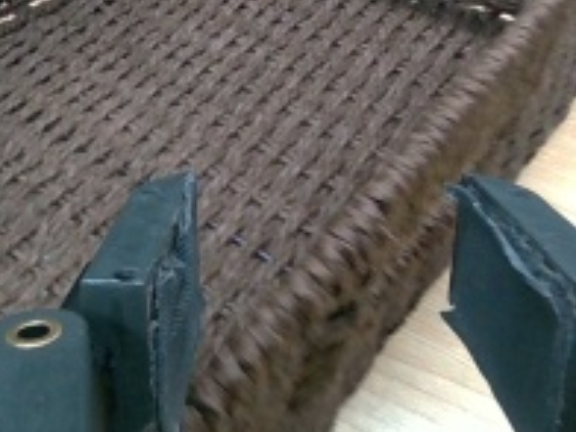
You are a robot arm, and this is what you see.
Measured point to point, the surface at (60,42) and the surface at (136,227) are 26.6 cm apart.
Between the surface at (236,389) and the surface at (286,7), the distance is 28.0 cm.
The Euclidean distance from the surface at (233,119) to the surface at (333,268) measures 19.5 cm.
For the surface at (286,7) versus the surface at (136,227), closer to the camera is the surface at (136,227).
The z-distance from the camera to the surface at (166,304) is 7.9 cm.
